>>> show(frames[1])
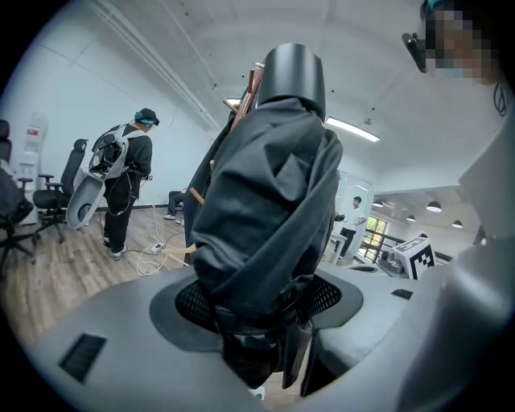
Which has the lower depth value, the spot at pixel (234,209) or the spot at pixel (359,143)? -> spot at pixel (234,209)
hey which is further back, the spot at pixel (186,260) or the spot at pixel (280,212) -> spot at pixel (186,260)
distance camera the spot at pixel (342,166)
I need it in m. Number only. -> 3.147
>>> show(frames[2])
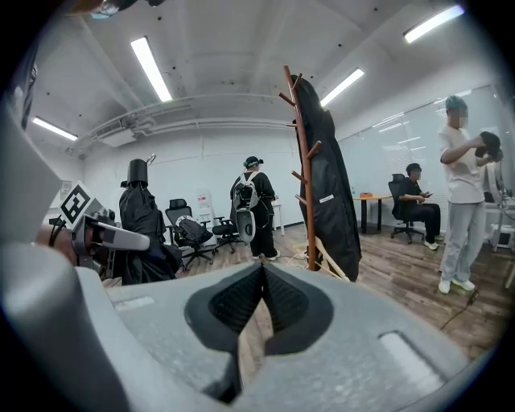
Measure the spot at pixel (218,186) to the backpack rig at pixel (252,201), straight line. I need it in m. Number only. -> 1.676
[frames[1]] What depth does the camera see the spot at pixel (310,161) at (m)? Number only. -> 0.078
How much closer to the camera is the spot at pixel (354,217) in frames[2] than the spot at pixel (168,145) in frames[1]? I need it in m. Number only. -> 2.017
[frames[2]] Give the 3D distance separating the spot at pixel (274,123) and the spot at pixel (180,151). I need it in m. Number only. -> 2.538
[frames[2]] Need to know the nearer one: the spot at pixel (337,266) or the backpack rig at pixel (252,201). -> spot at pixel (337,266)
